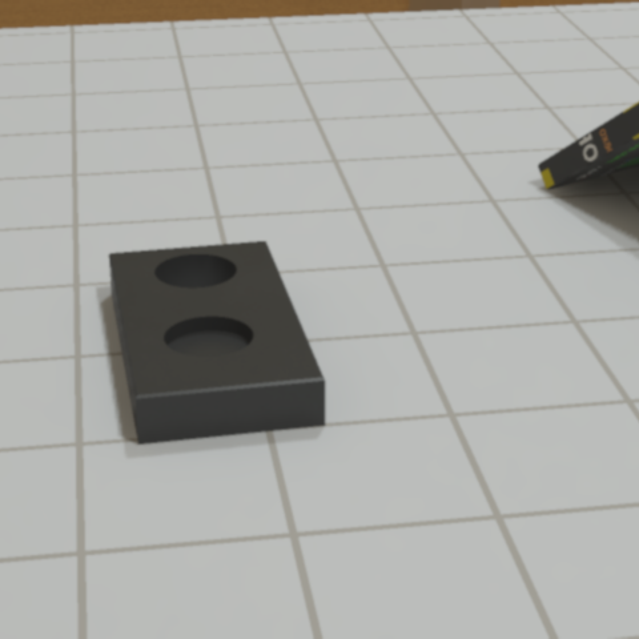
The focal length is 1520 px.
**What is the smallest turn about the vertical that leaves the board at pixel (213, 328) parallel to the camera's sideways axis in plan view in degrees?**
79

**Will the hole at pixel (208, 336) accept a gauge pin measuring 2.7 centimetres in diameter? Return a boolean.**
false

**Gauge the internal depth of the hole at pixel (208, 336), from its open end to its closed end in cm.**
0.3

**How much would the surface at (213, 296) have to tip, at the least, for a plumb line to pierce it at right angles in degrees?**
0

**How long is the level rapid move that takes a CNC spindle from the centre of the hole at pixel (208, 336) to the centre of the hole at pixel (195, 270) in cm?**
3.3

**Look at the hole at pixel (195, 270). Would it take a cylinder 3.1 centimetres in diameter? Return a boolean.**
false

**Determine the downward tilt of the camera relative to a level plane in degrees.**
26

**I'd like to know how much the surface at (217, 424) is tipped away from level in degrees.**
90

